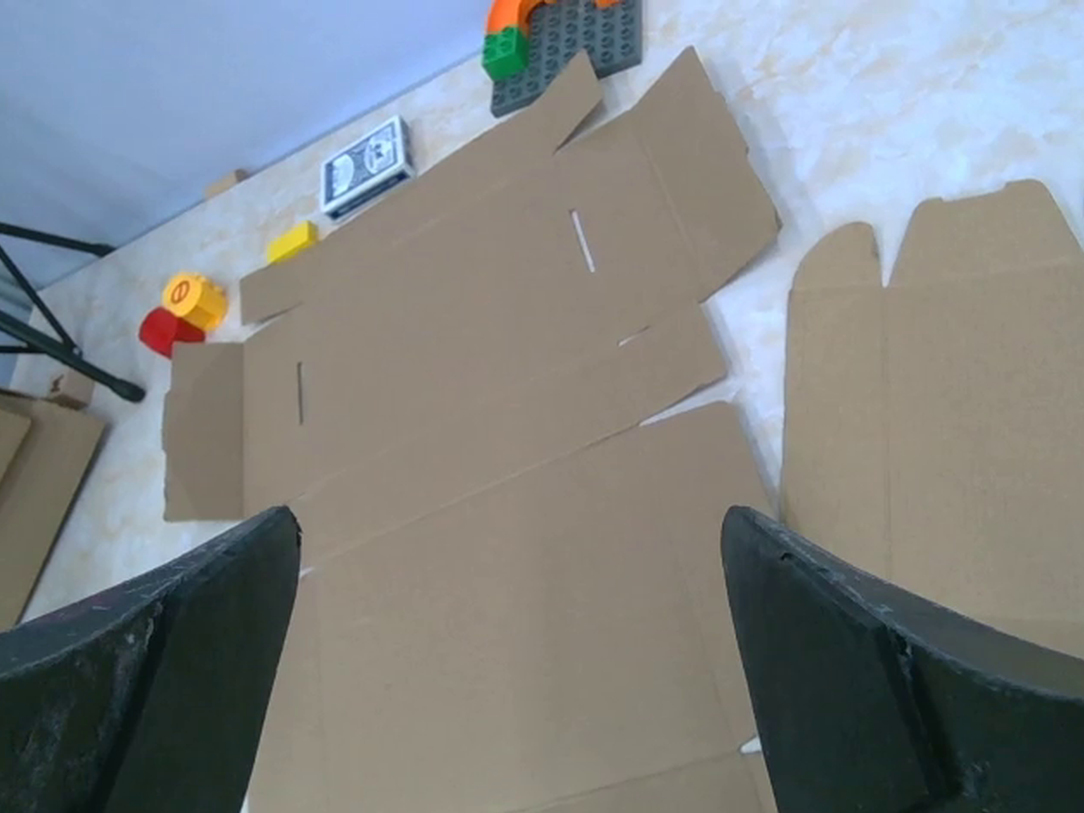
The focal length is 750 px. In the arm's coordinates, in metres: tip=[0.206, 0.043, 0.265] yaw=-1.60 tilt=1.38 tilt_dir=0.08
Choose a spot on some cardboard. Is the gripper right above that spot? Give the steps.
Cardboard: pixel (1024, 440)
Going straight down, the gripper lands at: (786, 686)
Error right in the picture ≈ 0.123 m
Error up in the picture ≈ 0.097 m
Picture right, in the arm's axes = (cos(yaw), sin(yaw)) = (cos(-1.60), sin(-1.60)) = (-0.029, -1.000)
Picture up, in the arm's axes = (-sin(yaw), cos(yaw)) = (1.000, -0.029)
Move = error right · picture right + error up · picture up = 0.123 · (-0.029, -1.000) + 0.097 · (1.000, -0.029) = (0.093, -0.126) m
New position = tip + move = (0.206, 0.043) + (0.093, -0.126) = (0.299, -0.083) m
Distance to move = √(0.093² + (-0.126)²) = 0.157 m
Lined up (within 0.02 m)? 0.157 ≥ 0.02, so no
